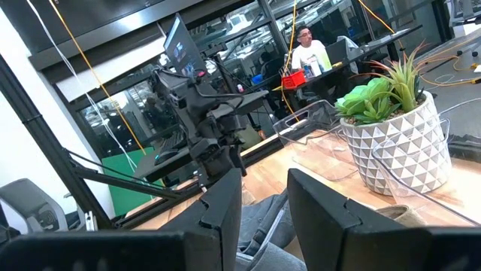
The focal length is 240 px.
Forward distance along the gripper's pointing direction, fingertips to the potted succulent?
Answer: About 0.240m, forward only.
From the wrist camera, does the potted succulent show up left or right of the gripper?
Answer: Should be right.
